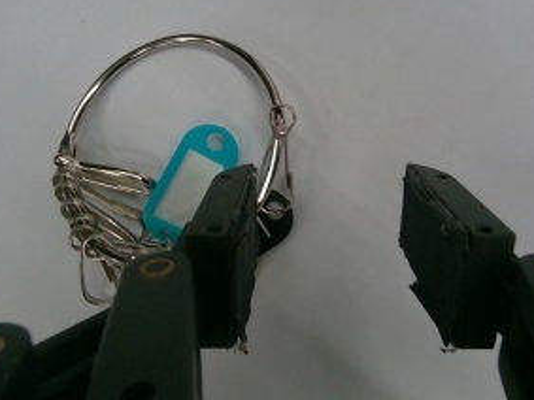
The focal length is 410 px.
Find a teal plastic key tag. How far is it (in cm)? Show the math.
Pixel: (206, 155)
Edges: (148, 229), (225, 130)
Apparent size = sqrt((225 - 148)**2 + (229 - 130)**2) = 125 px
Real size ~ 4.6 cm
Depth = focal length * real size / apparent size = 410 * 4.6 / 125 = 15.1 cm
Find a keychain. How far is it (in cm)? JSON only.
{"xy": [89, 183], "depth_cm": 15.5}
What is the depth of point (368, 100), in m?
0.157
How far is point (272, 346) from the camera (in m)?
0.154
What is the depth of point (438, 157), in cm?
15.4
